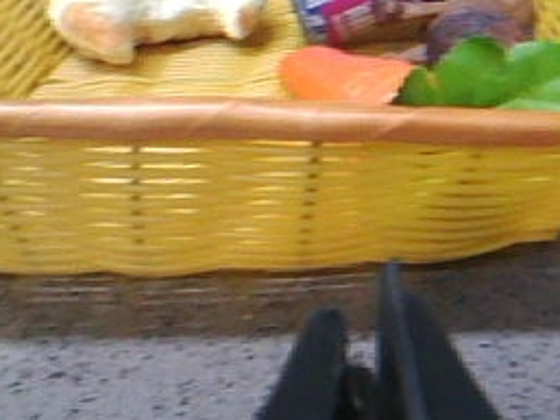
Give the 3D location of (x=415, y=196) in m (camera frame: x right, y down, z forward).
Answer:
(0.036, -0.003, 0.282)

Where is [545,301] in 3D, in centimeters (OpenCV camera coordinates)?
(7.7, 2.6, 31.0)

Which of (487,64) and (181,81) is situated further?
(181,81)

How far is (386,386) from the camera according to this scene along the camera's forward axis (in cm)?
9.7

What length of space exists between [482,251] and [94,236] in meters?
0.108

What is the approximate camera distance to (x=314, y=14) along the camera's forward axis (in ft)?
1.525

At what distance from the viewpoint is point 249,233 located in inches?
11.54

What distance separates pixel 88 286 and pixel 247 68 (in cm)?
17.5

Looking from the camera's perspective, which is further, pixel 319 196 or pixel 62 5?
pixel 62 5

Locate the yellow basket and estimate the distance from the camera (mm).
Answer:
[208, 170], 274 mm

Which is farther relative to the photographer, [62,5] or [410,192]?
[62,5]

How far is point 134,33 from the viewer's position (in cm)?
48.5

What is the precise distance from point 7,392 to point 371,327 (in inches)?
8.03

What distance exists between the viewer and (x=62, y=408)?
0.932ft

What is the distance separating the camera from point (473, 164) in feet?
0.886

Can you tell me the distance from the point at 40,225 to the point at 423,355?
209 millimetres

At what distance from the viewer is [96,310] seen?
1.059ft

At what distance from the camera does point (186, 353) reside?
30.1cm
